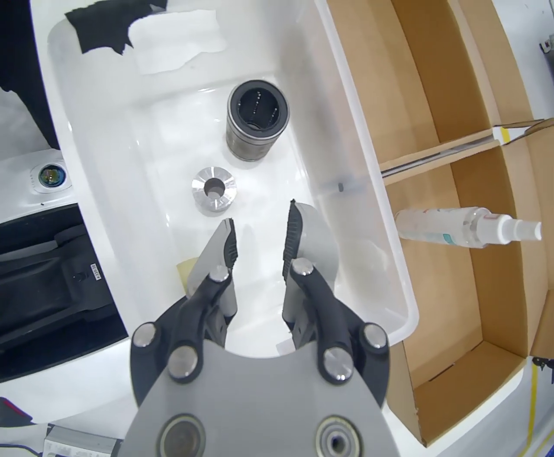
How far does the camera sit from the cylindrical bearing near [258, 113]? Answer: Approx. 0.195m.
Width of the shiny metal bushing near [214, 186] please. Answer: Approx. 0.038m.
